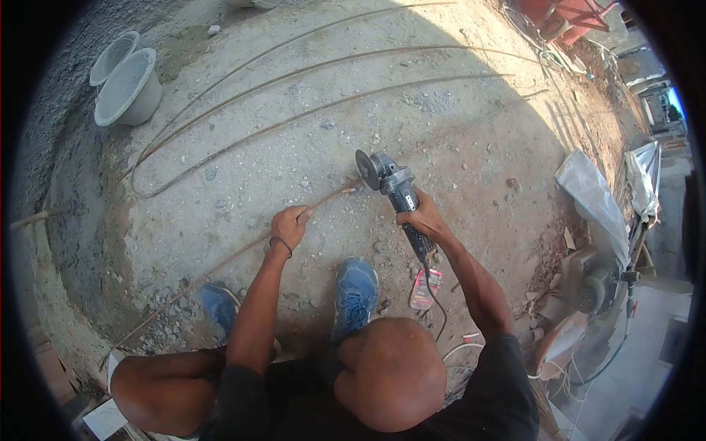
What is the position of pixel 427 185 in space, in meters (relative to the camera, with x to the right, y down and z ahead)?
(0.200, -0.116, 0.609)

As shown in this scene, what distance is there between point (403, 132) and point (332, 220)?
31.6 centimetres

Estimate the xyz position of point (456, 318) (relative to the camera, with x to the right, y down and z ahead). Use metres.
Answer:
(0.330, 0.304, 0.651)

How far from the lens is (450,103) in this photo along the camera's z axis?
23.74 inches

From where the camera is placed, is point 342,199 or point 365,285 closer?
point 365,285

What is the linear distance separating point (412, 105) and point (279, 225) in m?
0.505

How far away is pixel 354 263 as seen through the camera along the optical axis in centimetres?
49.6

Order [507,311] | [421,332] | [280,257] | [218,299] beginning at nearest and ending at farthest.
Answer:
[421,332] < [507,311] < [280,257] < [218,299]

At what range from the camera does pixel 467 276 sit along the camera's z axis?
38.8 cm

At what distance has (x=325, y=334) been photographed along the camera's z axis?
1.994 ft

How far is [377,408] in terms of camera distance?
0.480ft

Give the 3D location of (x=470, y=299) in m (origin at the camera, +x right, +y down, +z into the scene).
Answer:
(0.223, 0.141, 0.383)

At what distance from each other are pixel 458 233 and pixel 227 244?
0.661 metres

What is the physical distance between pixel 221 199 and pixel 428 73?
0.728m

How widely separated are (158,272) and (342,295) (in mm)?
555

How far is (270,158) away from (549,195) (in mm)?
1038

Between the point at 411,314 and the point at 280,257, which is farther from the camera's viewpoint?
the point at 411,314

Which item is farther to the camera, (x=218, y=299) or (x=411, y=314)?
(x=411, y=314)

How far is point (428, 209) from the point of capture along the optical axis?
0.447 metres

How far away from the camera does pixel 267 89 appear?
1.659 feet

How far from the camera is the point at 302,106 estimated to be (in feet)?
1.768

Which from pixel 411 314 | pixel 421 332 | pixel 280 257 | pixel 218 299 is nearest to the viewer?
pixel 421 332

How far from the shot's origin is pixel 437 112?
0.601 meters
